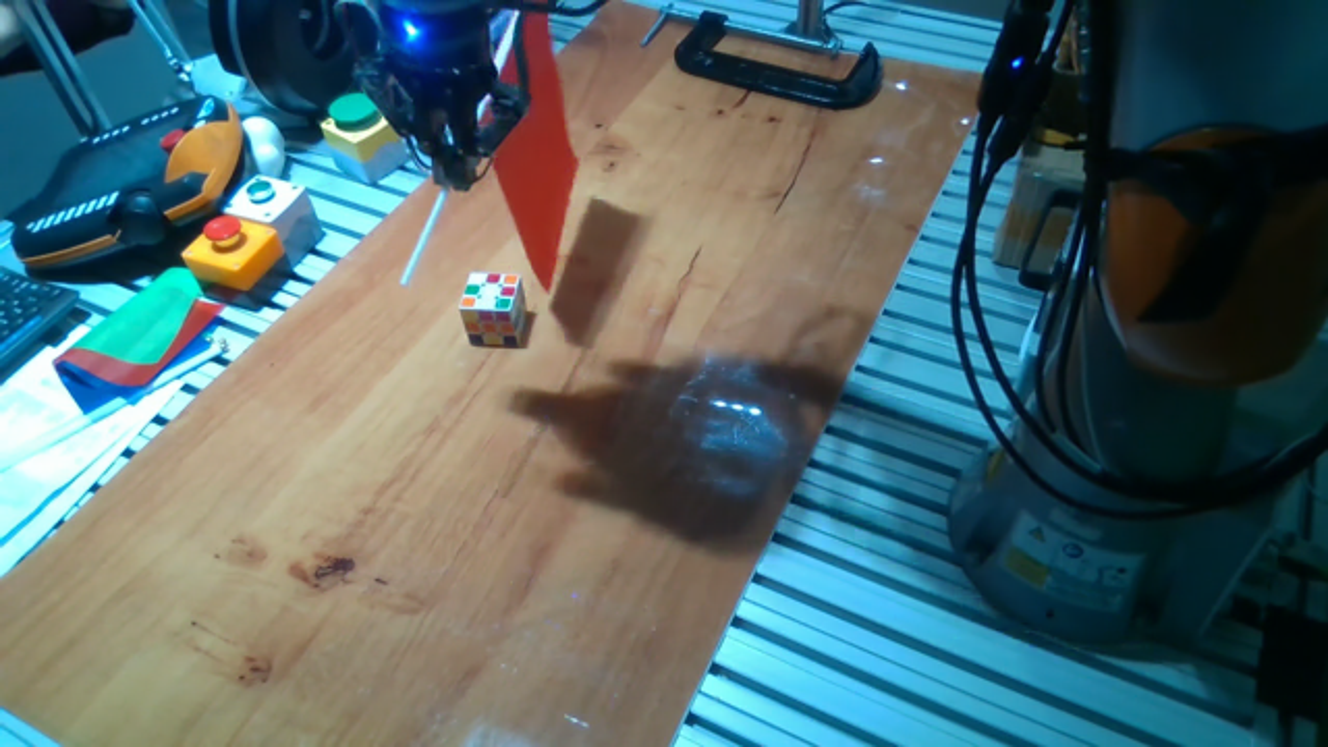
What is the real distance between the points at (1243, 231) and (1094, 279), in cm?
8.0
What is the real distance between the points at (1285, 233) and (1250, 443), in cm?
25.5
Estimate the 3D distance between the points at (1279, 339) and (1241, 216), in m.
0.069
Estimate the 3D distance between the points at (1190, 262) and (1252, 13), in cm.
11.7
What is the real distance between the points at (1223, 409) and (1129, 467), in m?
0.147
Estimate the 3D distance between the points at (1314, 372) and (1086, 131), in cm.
17.3
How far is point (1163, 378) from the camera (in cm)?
51.7
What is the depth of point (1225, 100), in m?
0.449
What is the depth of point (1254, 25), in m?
0.432
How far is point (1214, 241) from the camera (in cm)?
47.0
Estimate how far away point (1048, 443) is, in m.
0.686
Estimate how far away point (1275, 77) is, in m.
0.438
